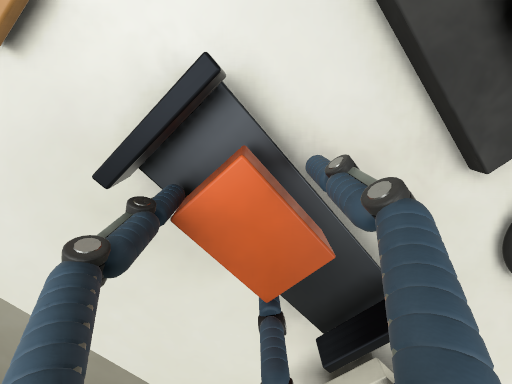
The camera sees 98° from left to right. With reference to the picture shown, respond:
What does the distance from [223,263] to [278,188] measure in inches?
2.36

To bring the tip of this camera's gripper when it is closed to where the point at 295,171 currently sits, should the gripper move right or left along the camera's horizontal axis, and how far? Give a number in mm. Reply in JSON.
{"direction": "right", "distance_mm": 33}

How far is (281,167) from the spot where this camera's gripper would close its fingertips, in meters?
0.04

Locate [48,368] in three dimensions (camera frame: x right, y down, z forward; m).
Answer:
(-0.048, 0.041, 0.052)

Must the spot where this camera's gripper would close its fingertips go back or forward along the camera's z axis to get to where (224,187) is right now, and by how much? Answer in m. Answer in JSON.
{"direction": "back", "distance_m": 0.040}

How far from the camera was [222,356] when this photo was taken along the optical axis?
0.961 feet

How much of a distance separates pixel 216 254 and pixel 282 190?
0.06m

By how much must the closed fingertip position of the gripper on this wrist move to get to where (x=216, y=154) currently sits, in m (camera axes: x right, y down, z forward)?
(-0.027, -0.049, 0.001)

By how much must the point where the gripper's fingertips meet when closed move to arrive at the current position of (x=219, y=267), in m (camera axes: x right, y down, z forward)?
(-0.037, 0.060, 0.075)

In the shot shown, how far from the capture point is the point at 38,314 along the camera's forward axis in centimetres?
6.2

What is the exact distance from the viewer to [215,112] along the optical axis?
0.511 feet

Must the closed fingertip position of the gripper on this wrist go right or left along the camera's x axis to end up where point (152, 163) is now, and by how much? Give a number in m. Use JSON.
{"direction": "left", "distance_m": 0.075}

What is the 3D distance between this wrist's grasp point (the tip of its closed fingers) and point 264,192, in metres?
0.04

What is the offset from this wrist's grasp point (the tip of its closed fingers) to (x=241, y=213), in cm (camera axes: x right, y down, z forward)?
(-0.6, -0.8, -3.4)

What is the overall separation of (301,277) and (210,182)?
8.7 centimetres

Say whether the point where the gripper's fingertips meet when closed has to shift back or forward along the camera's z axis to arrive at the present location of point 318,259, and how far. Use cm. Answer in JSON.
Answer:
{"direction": "back", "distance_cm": 2.1}

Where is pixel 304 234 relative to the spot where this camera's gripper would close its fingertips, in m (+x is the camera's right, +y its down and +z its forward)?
(0.032, 0.005, -0.028)

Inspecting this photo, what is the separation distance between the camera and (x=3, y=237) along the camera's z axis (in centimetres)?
22.5

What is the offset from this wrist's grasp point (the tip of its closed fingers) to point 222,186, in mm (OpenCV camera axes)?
(-16, -24, -40)

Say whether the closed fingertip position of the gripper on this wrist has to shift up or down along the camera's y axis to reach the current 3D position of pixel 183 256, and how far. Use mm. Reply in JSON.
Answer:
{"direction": "down", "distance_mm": 47}
